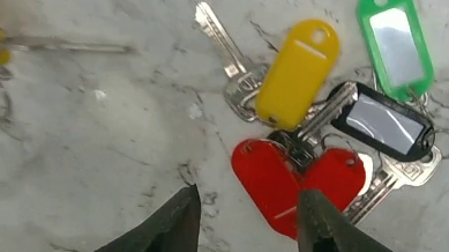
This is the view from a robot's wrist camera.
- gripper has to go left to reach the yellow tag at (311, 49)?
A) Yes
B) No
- B
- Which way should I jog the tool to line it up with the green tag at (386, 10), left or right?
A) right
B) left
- A
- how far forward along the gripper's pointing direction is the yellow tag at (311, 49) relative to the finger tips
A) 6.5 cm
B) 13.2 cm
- A
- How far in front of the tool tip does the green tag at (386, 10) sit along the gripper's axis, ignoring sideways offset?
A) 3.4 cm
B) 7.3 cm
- B
